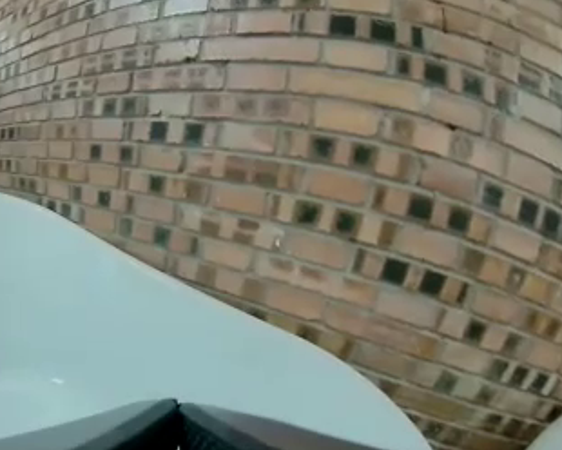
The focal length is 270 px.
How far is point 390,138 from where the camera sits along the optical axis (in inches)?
19.82

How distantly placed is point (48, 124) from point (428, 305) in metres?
1.068

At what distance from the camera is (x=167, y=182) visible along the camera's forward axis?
1.880ft

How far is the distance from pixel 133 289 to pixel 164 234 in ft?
0.496

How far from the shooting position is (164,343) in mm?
535

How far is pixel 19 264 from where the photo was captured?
517mm

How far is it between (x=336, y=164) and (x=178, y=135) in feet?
1.066

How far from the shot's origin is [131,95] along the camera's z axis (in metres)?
0.564

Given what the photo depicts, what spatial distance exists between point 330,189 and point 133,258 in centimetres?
46.8

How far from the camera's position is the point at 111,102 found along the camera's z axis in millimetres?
574

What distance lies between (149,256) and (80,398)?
43.8 cm

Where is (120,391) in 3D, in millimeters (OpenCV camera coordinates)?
(-370, 414, 514)

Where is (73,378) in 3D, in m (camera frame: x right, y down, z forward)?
(-0.524, 0.410, 0.505)

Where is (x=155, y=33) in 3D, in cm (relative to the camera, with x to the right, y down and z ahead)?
(-25.2, -46.1, 53.9)

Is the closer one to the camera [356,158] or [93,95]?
[356,158]

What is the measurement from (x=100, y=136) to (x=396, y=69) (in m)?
0.664

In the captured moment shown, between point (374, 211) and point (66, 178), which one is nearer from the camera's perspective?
point (374, 211)

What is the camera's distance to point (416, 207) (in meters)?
0.507

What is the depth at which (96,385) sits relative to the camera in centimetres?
51.0

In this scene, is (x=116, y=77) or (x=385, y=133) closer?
(x=385, y=133)

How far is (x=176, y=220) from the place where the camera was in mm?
578
